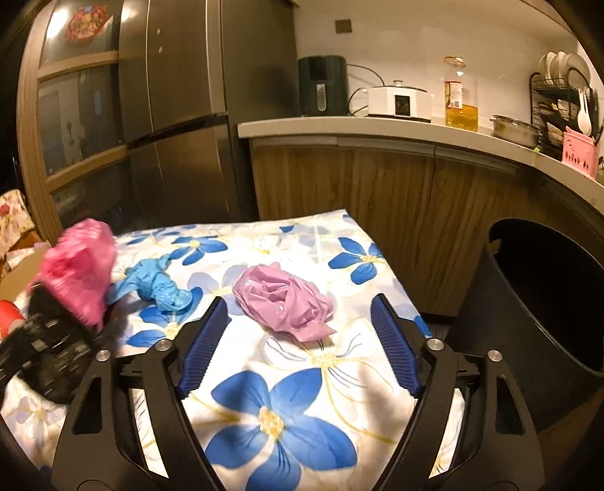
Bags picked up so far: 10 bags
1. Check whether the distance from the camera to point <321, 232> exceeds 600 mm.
No
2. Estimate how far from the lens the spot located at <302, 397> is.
130 mm
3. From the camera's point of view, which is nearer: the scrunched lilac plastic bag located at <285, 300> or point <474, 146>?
The scrunched lilac plastic bag located at <285, 300>
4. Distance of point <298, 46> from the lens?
932 mm
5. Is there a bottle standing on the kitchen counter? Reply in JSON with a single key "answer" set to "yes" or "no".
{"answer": "yes"}
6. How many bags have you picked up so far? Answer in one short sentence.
I have picked up 10 bags so far.
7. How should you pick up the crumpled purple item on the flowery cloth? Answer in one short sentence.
Pinch it gently around its middle and lift straight up, so you don't drag the tablecloth along with it.
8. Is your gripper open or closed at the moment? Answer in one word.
Open
